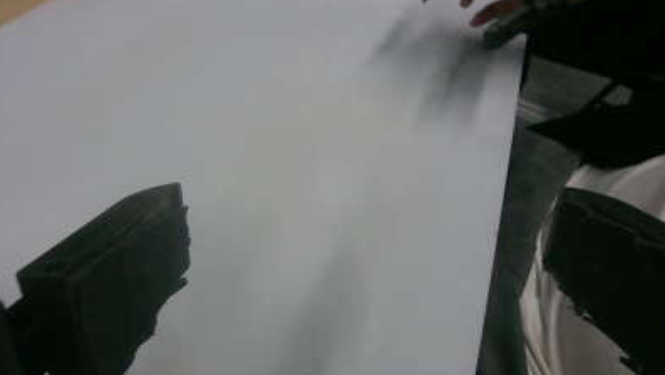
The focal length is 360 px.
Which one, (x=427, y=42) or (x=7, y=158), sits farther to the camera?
(x=427, y=42)

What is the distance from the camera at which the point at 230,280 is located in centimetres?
24.7

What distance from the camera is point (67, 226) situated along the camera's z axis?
0.254 m

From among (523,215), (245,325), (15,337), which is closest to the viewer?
(15,337)

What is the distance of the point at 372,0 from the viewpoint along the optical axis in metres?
0.466

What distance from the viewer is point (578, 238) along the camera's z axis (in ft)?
0.252

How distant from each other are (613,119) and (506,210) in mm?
154

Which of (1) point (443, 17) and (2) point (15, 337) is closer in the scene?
(2) point (15, 337)

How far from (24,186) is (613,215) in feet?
1.136

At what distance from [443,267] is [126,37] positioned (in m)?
0.380

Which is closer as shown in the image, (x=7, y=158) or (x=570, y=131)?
(x=7, y=158)

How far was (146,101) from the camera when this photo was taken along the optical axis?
0.327m

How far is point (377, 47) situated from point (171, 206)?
379 mm

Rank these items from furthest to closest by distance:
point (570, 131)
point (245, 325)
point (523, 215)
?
point (570, 131) → point (523, 215) → point (245, 325)

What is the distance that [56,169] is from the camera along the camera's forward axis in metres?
0.278

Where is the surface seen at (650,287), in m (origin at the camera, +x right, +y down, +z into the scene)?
(0.056, 0.017, 0.063)

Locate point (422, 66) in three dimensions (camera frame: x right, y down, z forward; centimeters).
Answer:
(10.0, -13.5, 40.2)

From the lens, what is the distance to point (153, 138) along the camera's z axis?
305 millimetres

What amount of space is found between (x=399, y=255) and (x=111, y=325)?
0.228 metres

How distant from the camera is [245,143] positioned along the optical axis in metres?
0.313

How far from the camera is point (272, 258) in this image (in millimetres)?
258

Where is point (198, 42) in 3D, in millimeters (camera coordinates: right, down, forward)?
(-141, -153, 380)
